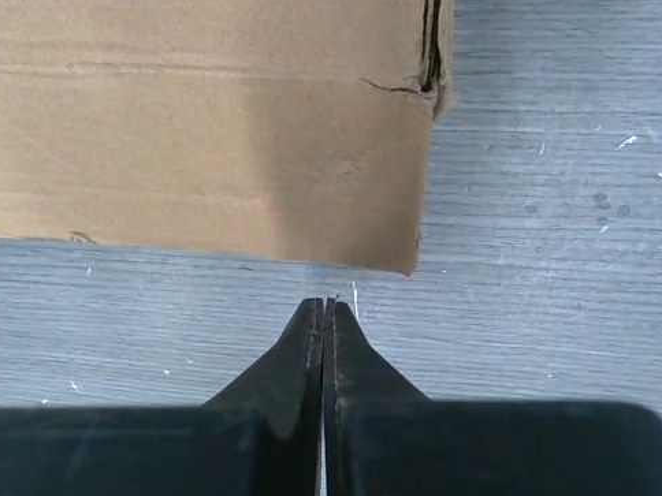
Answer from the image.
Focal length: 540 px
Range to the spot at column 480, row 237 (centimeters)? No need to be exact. 18 centimeters
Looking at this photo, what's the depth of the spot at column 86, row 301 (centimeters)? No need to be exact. 22 centimeters
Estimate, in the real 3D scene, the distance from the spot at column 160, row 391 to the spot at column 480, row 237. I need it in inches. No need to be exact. 6 inches
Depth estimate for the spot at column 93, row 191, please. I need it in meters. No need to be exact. 0.14 meters
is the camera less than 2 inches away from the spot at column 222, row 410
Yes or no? yes
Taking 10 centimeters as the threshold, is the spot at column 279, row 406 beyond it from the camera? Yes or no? no
